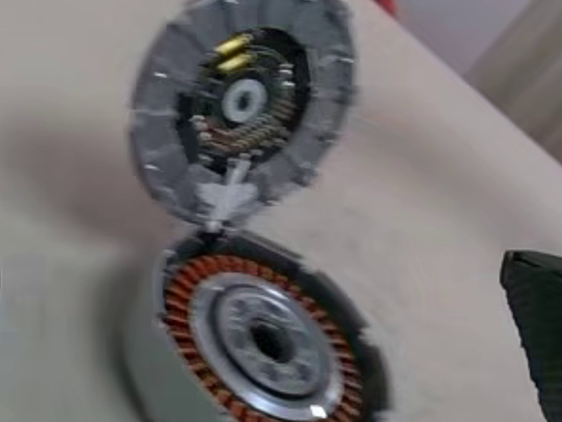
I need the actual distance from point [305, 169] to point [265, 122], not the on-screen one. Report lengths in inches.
That's roughly 1.0 in.
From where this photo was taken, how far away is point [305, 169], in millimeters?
Its depth is about 279 mm.
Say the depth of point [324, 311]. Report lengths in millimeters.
The camera is 281 mm from point [324, 311].
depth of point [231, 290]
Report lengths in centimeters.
About 25.4 cm.
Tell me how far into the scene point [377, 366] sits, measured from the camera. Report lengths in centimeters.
It's about 26.9 cm away.
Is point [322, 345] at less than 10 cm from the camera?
Nope.
